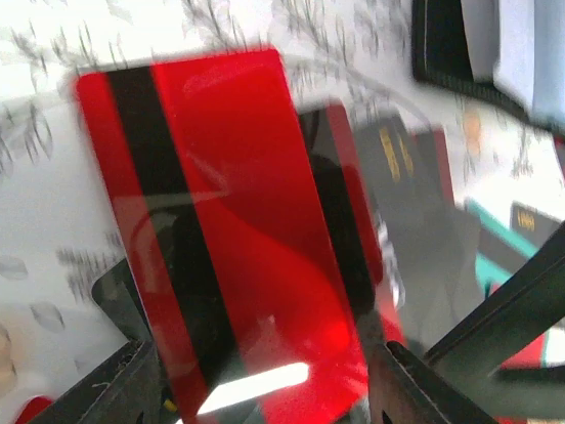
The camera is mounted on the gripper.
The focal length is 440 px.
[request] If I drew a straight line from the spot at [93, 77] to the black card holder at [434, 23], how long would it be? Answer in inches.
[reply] around 4.8 in
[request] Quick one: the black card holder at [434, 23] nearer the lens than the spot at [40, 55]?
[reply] no
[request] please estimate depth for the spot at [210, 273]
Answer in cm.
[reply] around 10.4 cm
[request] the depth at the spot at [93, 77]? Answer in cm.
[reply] around 9.0 cm
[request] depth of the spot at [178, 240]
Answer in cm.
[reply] around 10.0 cm
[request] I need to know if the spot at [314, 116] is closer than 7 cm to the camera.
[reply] no
